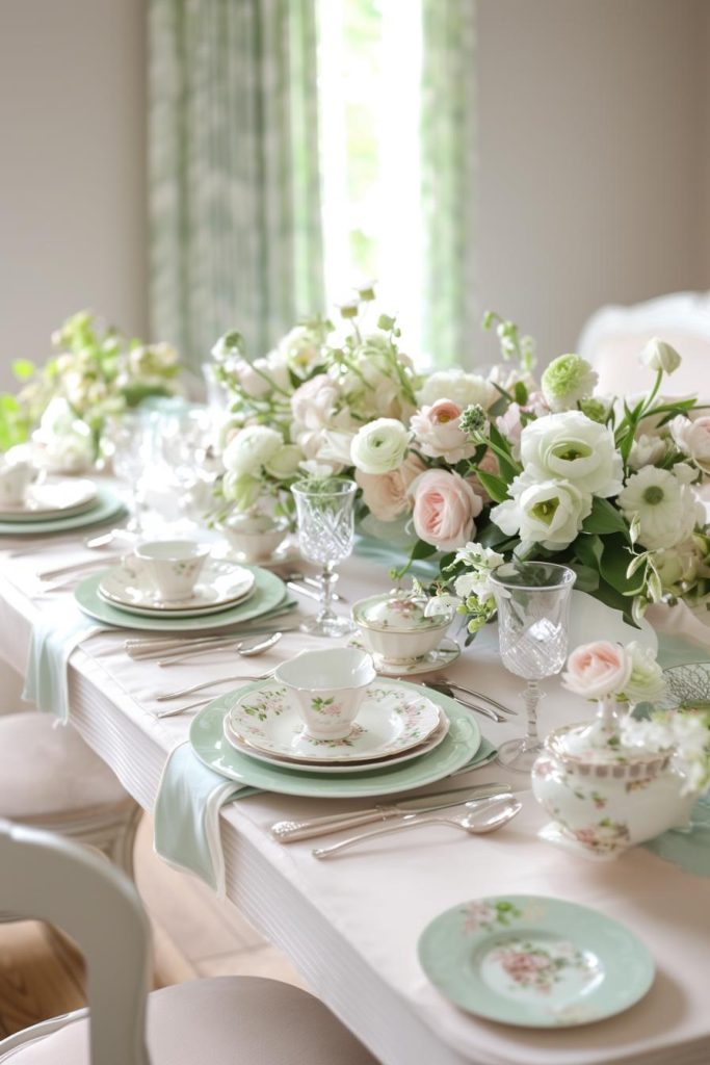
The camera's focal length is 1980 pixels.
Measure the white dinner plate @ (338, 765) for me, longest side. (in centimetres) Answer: 18.6
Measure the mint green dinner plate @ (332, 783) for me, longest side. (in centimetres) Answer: 24.9
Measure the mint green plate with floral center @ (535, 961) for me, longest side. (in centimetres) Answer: 18.0
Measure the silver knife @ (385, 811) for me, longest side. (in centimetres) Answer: 21.1
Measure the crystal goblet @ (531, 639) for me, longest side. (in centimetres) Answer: 19.3
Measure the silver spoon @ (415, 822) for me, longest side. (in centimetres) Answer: 18.5
